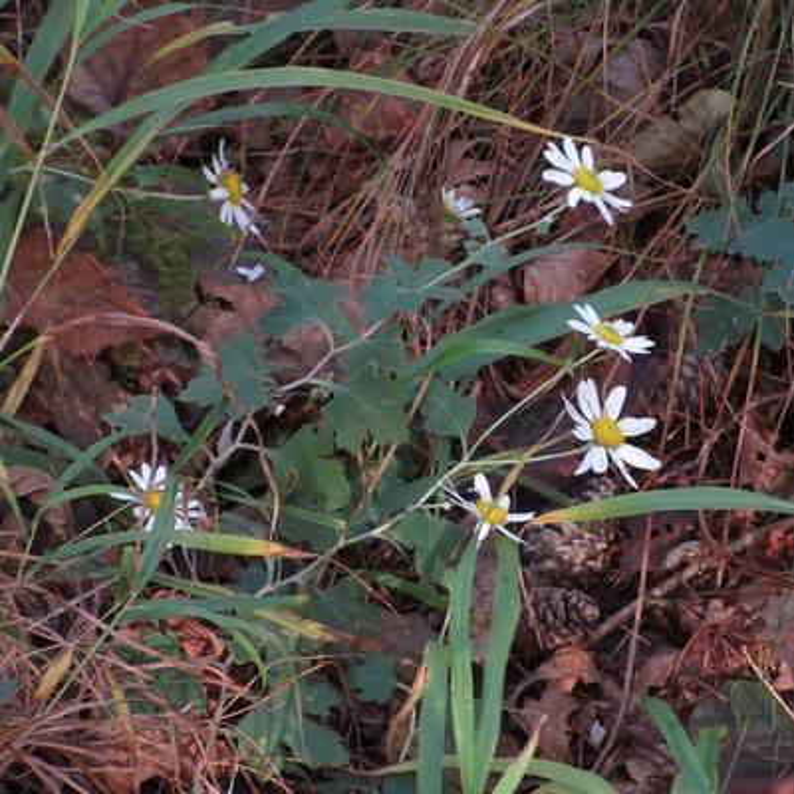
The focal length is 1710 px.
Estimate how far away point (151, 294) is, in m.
0.921
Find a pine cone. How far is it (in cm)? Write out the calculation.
Pixel: (566, 552)
Edge pixels: (523, 566), (610, 540)
Size in the image = sqrt((610 - 523)^2 + (566 - 540)^2) = 91 px
Actual size: about 4.5 cm
Distance from the camera = focal length * actual size / size in the image = 1710 * 4.5 / 91 = 84.6 cm
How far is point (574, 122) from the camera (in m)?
0.989
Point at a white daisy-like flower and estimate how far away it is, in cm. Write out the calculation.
Pixel: (608, 431)
Edge pixels: (578, 386), (638, 487)
Size in the image = sqrt((638 - 578)^2 + (487 - 386)^2) = 117 px
Actual size: about 5.1 cm
Distance from the camera = focal length * actual size / size in the image = 1710 * 5.1 / 117 = 74.5 cm
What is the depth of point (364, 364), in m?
0.740
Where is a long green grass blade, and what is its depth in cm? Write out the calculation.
Pixel: (290, 78)
Edge pixels: (60, 141), (548, 130)
Size in the image = sqrt((548 - 60)^2 + (141 - 130)^2) = 488 px
Actual size: about 20.7 cm
Distance from the camera = focal length * actual size / size in the image = 1710 * 20.7 / 488 = 72.5 cm
